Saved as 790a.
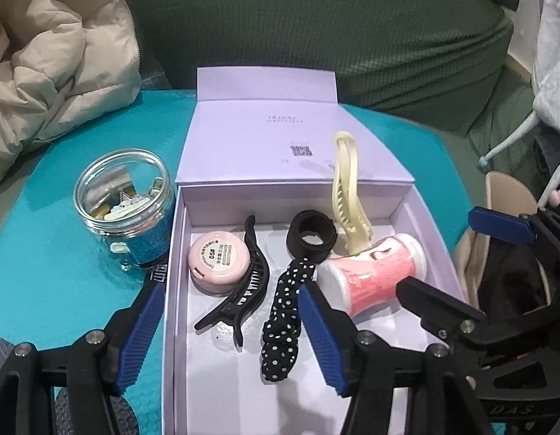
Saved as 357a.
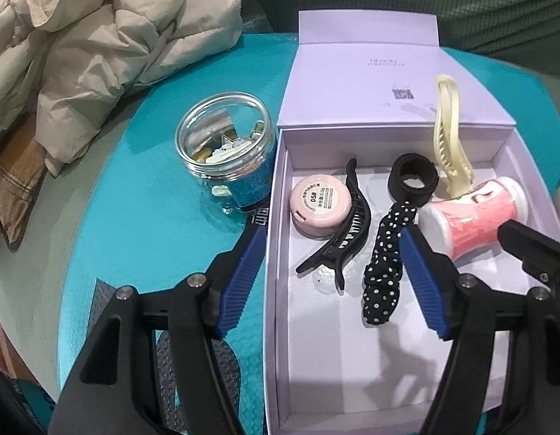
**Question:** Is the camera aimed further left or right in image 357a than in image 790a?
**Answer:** left

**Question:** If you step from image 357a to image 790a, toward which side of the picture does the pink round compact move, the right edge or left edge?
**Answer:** left edge

